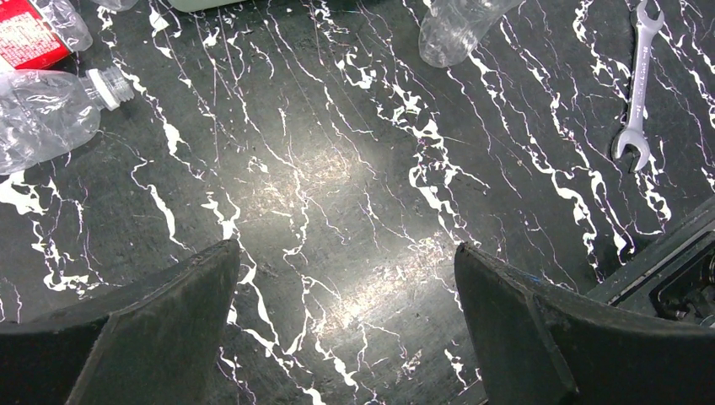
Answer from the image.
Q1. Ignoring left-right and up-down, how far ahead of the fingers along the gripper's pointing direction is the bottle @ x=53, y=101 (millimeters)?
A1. The approach depth from the fingertips to the bottle @ x=53, y=101 is about 142 mm.

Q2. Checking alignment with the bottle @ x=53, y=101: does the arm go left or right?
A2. Aligning the TCP with the bottle @ x=53, y=101 requires a shift to the left.

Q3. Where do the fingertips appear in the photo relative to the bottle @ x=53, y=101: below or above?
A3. The fingertips appear below the bottle @ x=53, y=101 in the photo.

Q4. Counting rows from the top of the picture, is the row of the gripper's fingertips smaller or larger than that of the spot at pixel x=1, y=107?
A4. The row number is larger for the gripper's fingertips.

